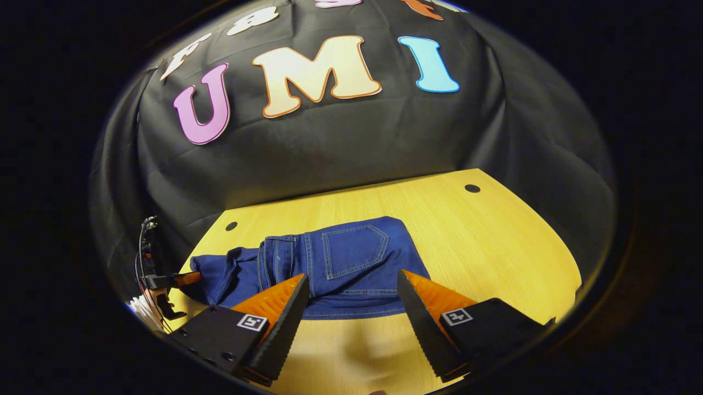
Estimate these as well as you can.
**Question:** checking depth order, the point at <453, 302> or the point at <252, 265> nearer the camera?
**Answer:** the point at <453, 302>

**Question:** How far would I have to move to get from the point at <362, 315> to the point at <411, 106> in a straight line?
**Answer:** around 25.0 inches

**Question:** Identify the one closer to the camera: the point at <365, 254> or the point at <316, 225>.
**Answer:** the point at <365, 254>

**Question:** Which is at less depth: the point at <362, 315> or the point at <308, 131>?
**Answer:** the point at <362, 315>

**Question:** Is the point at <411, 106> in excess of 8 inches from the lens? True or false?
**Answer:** true

